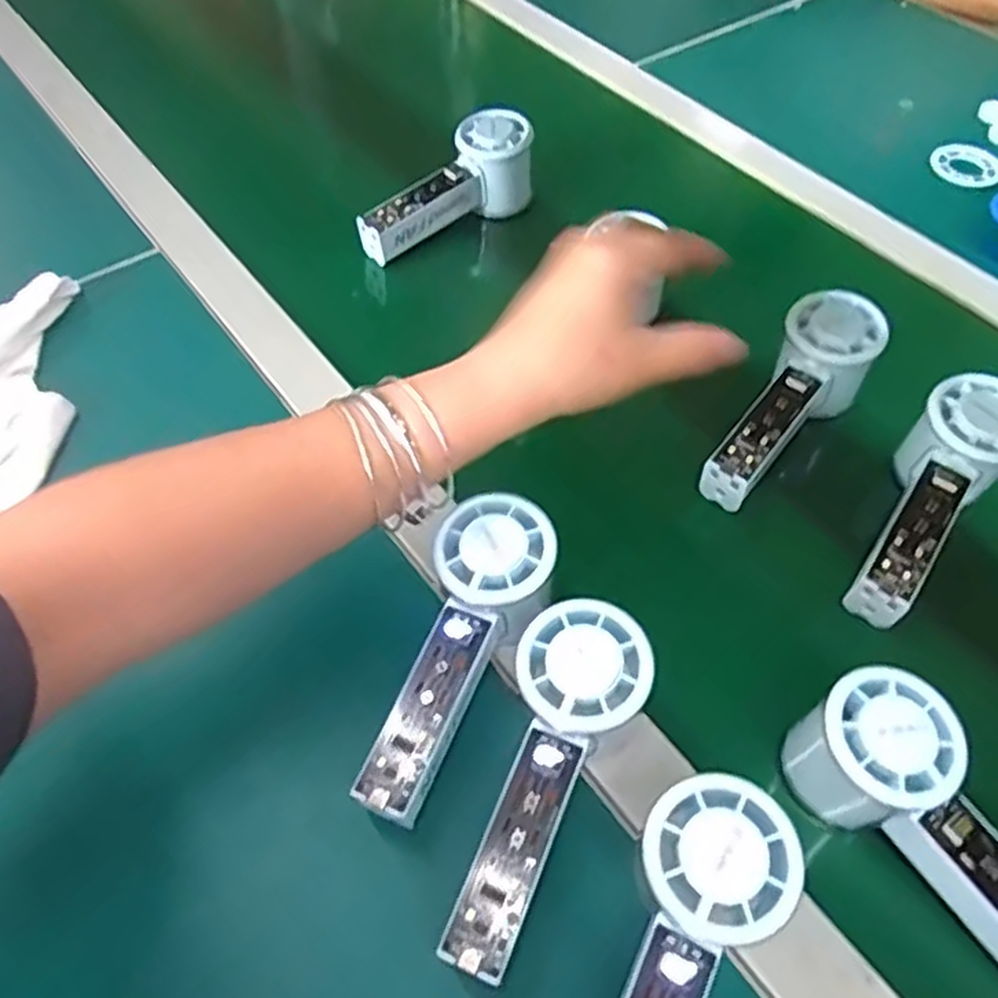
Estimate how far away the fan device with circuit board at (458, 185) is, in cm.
61.5
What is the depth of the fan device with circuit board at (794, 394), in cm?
48.8
